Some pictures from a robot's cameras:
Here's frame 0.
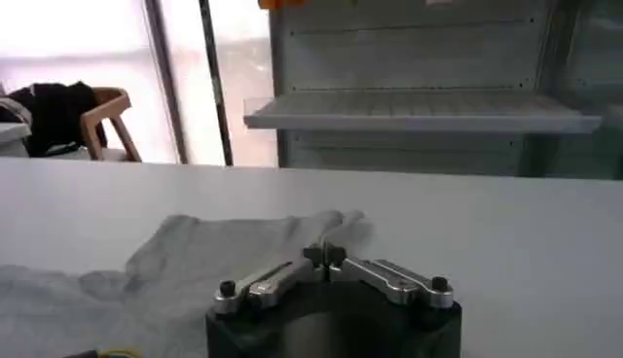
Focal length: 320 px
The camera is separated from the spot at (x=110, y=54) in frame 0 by one thousand seven hundred twenty-seven millimetres.
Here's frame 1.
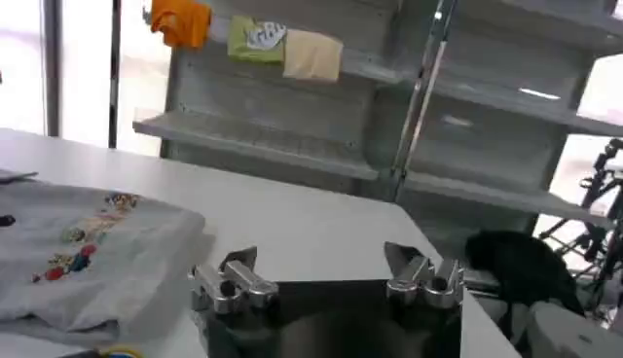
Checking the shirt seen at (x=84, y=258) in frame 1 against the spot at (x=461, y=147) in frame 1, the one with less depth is the shirt seen at (x=84, y=258) in frame 1.
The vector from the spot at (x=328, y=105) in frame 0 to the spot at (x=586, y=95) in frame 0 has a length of six hundred eighty-seven millimetres.
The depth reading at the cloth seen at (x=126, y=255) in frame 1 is two hundred ninety-five millimetres.
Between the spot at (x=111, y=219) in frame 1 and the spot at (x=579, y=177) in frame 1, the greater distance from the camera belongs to the spot at (x=579, y=177) in frame 1.
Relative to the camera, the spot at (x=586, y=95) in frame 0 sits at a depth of eight hundred twenty-nine millimetres.
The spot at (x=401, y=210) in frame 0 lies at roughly two hundred seventy-two millimetres from the camera.
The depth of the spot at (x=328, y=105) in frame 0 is one thousand six millimetres.
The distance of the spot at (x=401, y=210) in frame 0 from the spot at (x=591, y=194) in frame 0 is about one hundred sixty-six millimetres.
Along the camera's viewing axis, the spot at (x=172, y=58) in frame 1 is one thousand four hundred eighteen millimetres out.
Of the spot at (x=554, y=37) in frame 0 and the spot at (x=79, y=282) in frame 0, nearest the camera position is the spot at (x=79, y=282) in frame 0.
